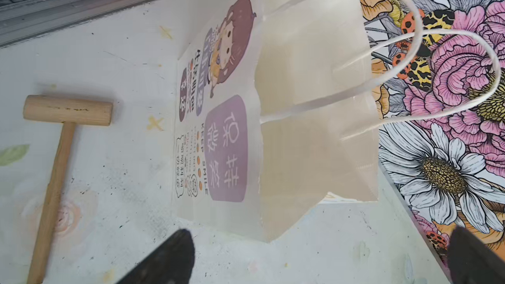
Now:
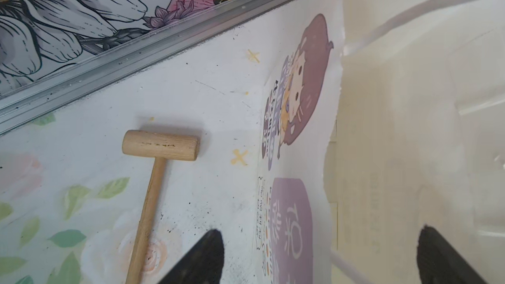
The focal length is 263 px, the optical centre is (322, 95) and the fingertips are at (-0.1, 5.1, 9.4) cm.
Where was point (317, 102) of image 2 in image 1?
[246, 49]
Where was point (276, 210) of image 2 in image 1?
[212, 130]
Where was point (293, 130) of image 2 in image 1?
[226, 72]
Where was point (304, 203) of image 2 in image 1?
[240, 107]
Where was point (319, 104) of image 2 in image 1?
[247, 49]
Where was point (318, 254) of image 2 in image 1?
[251, 129]
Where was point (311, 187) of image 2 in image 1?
[245, 95]
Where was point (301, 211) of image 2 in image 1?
[237, 113]
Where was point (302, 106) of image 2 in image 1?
[233, 54]
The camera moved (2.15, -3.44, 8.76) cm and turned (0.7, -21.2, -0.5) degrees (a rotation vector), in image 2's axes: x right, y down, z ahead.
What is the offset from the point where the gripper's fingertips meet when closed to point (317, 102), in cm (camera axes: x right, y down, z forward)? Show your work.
In image 1: (246, 49)
Lens distortion: small, but non-square pixels can throw off triangulation
Depth by eye ≈ 12.0 cm
Right of the camera = (x − centre x) × depth / focal length = (317 − 322) × 12.0 / 263 = -0.2 cm
Down from the camera = (y − centre y) × depth / focal length = (102 − 95) × 12.0 / 263 = 0.3 cm
From the fingertips = (right, down, depth) − fingertips = (-0.2, 0.3, 12.0) − (-0.1, 5.1, 9.4) = (-0.1, -4.8, 2.6) cm
Is that point where the fingertips would close? no
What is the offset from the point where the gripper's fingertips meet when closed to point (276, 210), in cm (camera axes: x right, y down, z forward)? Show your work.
In image 1: (212, 130)
Lens distortion: small
Without the rotation = (212, 130) rotated by (-0.7, 21.2, 0.5) degrees = (315, 130)
Shift in y = 130 − 210 = -80 px
Pixels from centre = 130 − 95 = 35 px
Depth = (focal length × move down − pixels from centre × move ahead) / shift = (263 × (-3.44) − 35 × 8.76) / (-80) = (-904.72 − 306.6) / (-80) = -1211.32 / (-80) = 15.1 cm
Right of the camera ≈ -2.6 cm
Down from the camera ≈ 6.2 cm
From the fingertips = (right, down, depth) − fingertips = (-2.6, 6.2, 15.1) − (-0.1, 5.1, 9.4) = (-2.5, 1.1, 5.7) cm
Is that point where the fingertips would close? no
